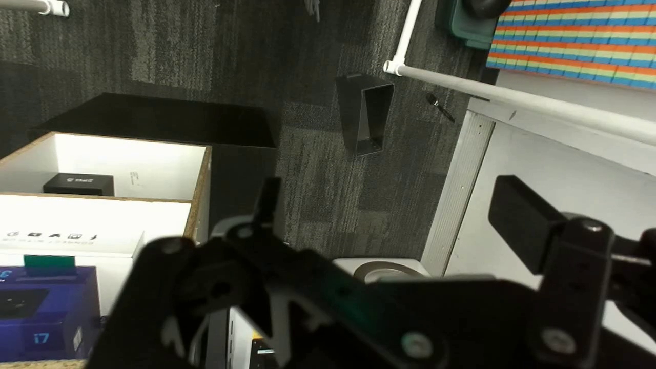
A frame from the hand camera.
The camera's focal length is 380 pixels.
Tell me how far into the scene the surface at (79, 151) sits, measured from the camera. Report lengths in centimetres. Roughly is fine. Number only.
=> 86
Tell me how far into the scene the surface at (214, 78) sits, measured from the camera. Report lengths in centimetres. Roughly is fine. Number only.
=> 146
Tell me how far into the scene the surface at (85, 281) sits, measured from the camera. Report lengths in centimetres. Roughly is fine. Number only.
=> 47
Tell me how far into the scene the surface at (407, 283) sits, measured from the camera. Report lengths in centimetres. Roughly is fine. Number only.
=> 10
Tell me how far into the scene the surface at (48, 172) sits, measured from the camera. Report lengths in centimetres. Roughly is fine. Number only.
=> 81
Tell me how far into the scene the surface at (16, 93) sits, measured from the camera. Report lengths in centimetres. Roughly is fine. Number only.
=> 136
